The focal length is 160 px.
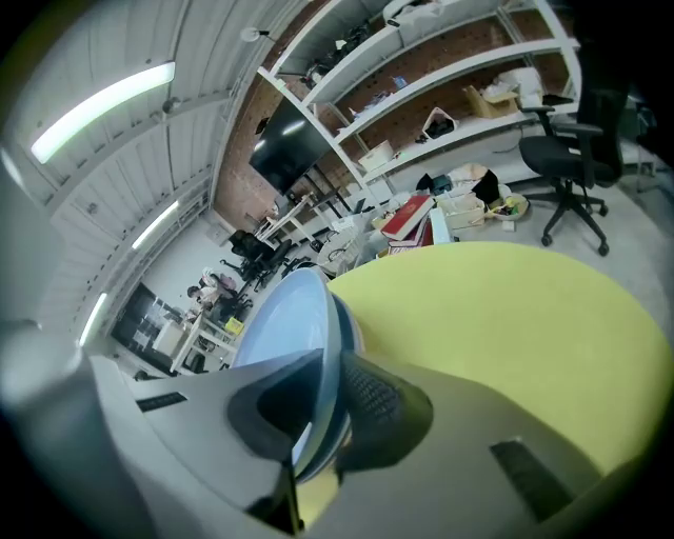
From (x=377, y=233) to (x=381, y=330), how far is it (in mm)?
1170

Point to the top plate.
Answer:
(277, 322)

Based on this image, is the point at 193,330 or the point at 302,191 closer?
the point at 193,330

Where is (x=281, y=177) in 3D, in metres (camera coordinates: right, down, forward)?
(-0.680, -1.247, 1.845)

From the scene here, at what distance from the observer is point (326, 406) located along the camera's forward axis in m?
0.082

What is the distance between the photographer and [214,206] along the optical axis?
4029 mm

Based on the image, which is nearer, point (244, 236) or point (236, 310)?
point (244, 236)

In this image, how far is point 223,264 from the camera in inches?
167.35

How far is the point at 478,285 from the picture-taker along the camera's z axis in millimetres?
117

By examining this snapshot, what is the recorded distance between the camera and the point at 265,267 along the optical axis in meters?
2.225

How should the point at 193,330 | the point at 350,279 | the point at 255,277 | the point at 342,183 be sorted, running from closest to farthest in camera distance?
the point at 350,279
the point at 193,330
the point at 342,183
the point at 255,277

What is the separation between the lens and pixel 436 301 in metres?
0.139

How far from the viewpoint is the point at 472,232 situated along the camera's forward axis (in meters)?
0.887

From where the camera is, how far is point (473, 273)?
0.420ft

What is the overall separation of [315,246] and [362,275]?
1.840 m

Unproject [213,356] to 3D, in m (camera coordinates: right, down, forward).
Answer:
(-2.434, 1.699, 2.533)

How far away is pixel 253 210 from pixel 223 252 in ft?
6.375

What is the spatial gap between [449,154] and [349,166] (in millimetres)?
1080
